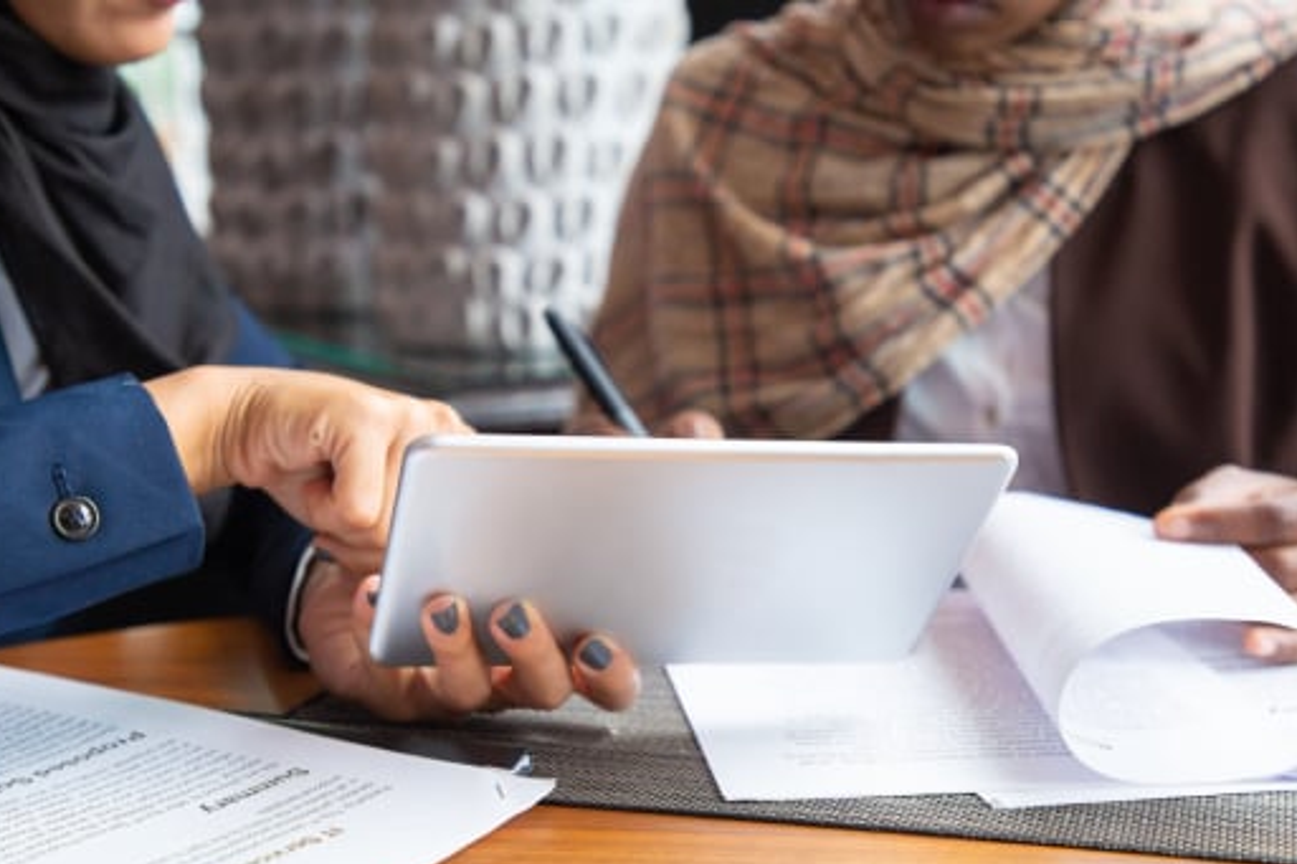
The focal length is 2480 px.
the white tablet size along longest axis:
23 centimeters
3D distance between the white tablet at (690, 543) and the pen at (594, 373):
27 centimeters
